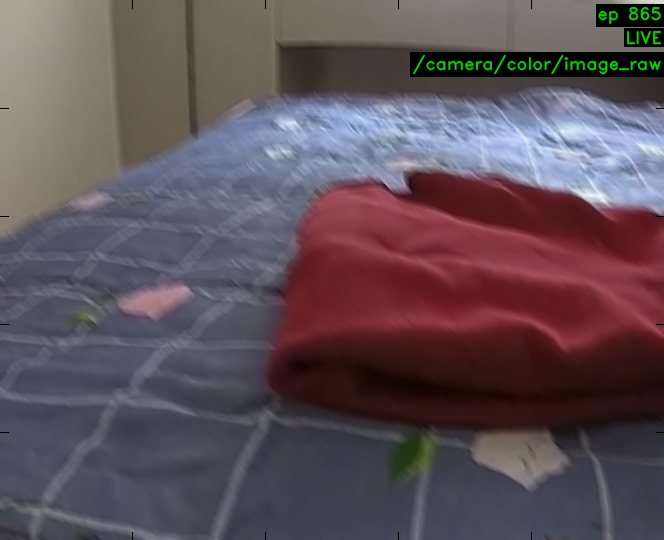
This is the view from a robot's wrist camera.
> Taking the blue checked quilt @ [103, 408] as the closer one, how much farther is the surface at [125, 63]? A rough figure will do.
Close to 1.8 m.
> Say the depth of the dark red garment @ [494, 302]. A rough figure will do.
Estimated at 0.3 m.
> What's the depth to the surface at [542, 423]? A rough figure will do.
0.3 m.
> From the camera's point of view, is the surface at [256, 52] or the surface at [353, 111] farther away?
It would be the surface at [256, 52].
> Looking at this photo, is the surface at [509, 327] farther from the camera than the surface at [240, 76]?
No.
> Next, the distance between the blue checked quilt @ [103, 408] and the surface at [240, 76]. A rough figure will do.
About 1.9 m apart.
